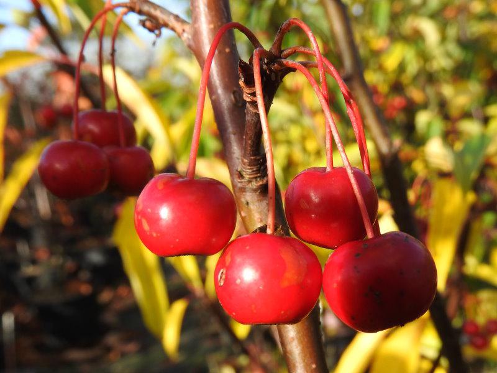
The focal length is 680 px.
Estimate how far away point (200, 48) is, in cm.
13.7
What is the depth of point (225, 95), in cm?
13.4
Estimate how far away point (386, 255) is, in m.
0.107
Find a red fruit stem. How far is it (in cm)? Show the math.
Pixel: (266, 143)
Endpoints: (258, 48), (273, 230)
Apparent size = sqrt((273 - 258)**2 + (230 - 48)**2) = 183 px
Actual size ~ 2.9 cm
Distance = focal length * actual size / apparent size = 680 * 2.9 / 183 = 10.8 cm
